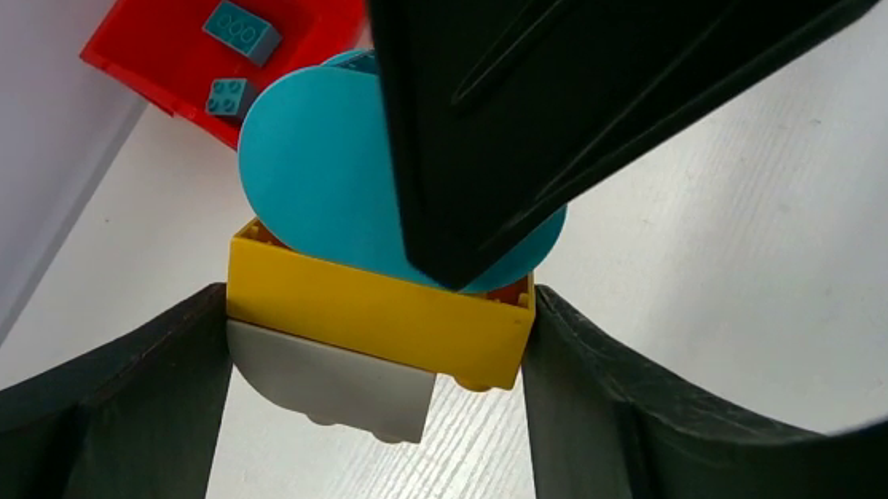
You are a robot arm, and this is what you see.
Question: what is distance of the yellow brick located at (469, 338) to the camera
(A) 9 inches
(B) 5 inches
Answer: B

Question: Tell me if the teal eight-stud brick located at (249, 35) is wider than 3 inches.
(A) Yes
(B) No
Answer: B

